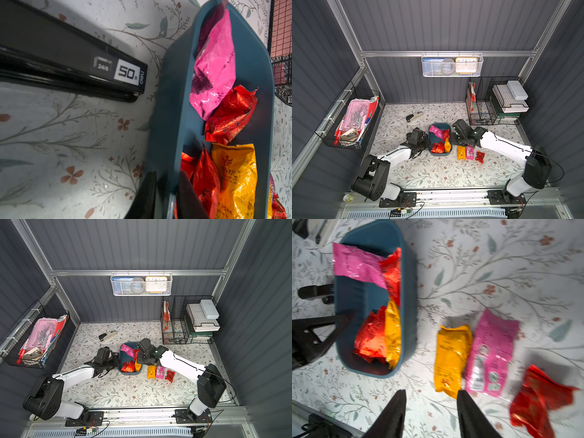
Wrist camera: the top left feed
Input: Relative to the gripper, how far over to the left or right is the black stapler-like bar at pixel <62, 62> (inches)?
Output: Measured sideways from the fingers, the position of the black stapler-like bar at pixel <62, 62> is 2.1 inches left.
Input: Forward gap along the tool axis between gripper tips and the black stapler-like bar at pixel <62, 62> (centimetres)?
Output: Projected onto the approach axis, the distance from the fingertips to the black stapler-like bar at pixel <62, 62> comes to 0.7 centimetres.
